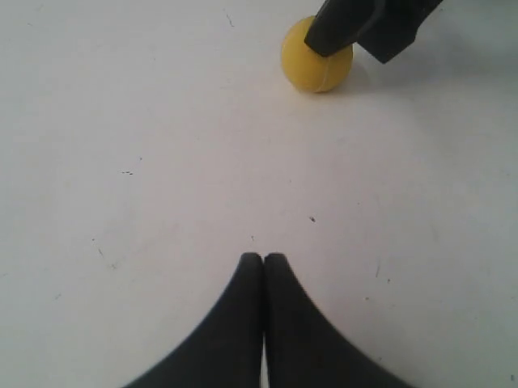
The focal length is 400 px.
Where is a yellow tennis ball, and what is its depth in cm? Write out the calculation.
Position in the image: (313, 73)
Edge pixels: (286, 37), (341, 80)
Span in the image = √((341 − 286)² + (80 − 37)²) = 70 px
Actual span ≈ 6.2 cm
Depth = focal length × actual span / span in the image = 400 × 6.2 / 70 = 35.4 cm
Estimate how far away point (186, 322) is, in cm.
22.8
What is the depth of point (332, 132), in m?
0.32
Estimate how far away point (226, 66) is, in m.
0.40
